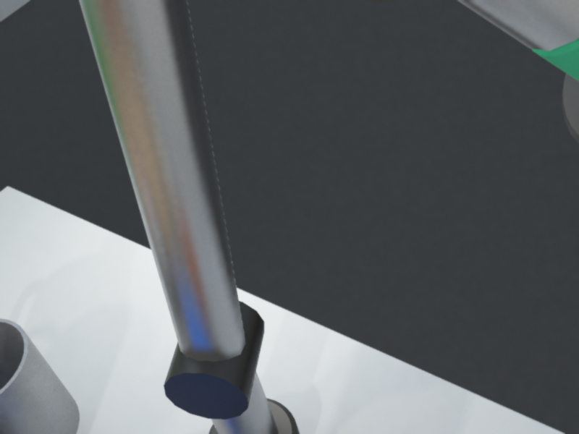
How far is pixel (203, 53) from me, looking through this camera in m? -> 2.51
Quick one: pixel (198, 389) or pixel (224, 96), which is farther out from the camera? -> pixel (224, 96)
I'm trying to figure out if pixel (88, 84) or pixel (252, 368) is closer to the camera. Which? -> pixel (252, 368)
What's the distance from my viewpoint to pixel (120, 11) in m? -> 0.25
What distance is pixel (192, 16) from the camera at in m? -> 2.75
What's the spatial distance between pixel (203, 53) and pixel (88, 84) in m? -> 0.43
